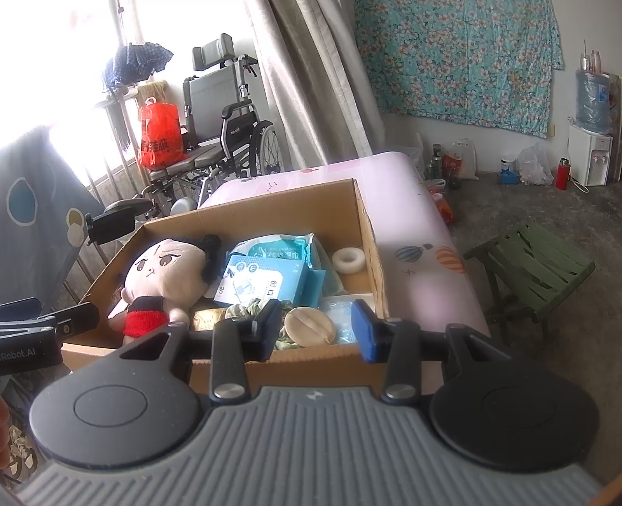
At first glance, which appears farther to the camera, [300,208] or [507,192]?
[507,192]

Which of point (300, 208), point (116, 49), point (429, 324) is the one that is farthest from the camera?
point (116, 49)

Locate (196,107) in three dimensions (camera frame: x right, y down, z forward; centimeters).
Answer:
(-87.8, -100.4, 186.7)

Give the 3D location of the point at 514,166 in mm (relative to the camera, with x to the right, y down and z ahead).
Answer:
(1317, -515, 1575)

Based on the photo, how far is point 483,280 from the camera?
1.008 meters

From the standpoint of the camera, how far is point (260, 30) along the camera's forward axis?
945 millimetres

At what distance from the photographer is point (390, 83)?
1596mm

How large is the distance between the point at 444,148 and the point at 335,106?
97.7 cm

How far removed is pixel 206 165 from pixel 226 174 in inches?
4.62

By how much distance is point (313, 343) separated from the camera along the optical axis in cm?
25.7

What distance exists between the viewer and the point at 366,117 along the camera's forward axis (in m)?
1.113

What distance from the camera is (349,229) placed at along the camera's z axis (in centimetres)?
44.1

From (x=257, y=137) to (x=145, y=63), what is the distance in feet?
2.881

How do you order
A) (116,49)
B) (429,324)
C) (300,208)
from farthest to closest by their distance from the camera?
(116,49), (300,208), (429,324)

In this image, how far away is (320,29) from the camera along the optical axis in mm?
910

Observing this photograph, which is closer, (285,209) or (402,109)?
(285,209)

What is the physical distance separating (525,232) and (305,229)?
1.982 feet

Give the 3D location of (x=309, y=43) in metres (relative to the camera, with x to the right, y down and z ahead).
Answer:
(-0.026, -0.804, 0.980)

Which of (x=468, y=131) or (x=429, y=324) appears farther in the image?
(x=468, y=131)

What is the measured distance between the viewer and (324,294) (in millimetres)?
347

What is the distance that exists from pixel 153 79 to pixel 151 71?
1096mm

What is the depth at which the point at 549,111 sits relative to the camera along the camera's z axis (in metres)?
1.282

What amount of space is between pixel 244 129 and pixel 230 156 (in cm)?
30.6
